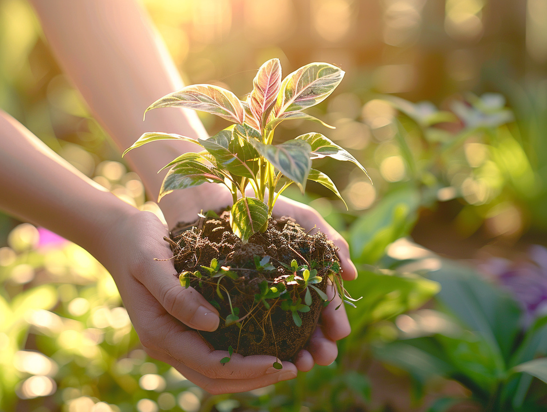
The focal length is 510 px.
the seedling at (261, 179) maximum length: 179 millimetres
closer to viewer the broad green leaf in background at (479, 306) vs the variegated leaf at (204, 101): the variegated leaf
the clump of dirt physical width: 106 millimetres
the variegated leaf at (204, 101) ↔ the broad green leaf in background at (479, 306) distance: 396 millimetres
